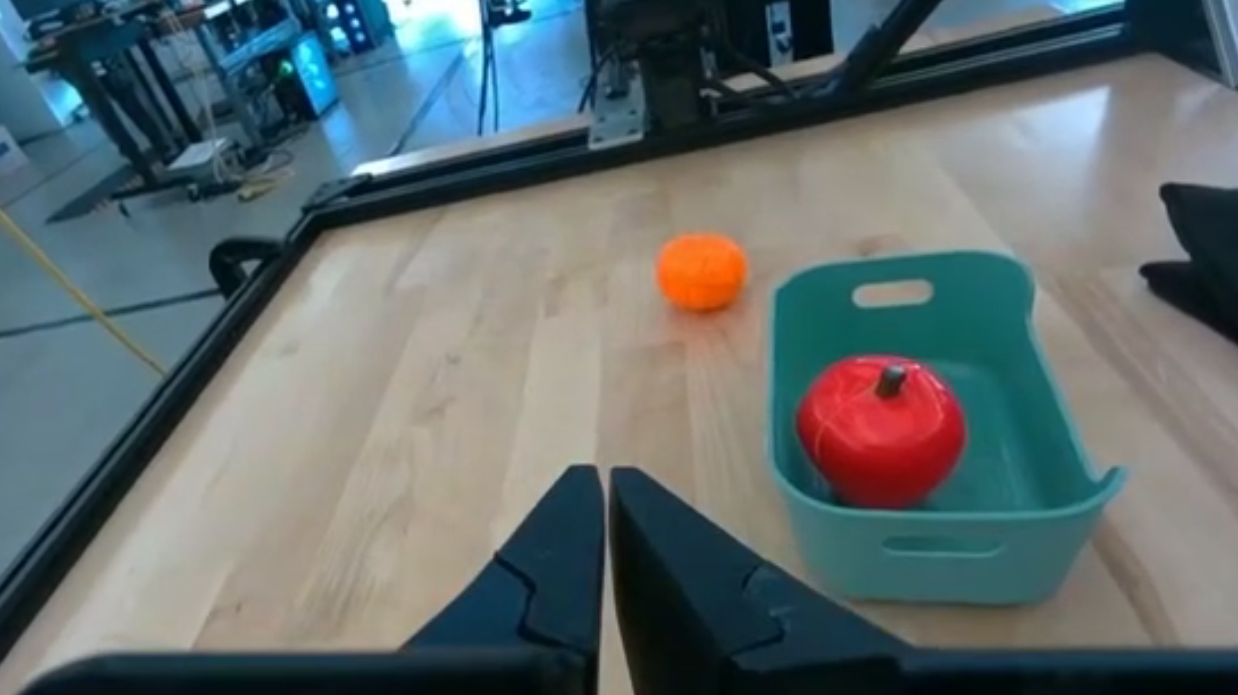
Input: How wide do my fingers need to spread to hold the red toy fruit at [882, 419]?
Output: 54 millimetres
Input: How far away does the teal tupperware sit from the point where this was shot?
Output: About 224 millimetres from the camera.
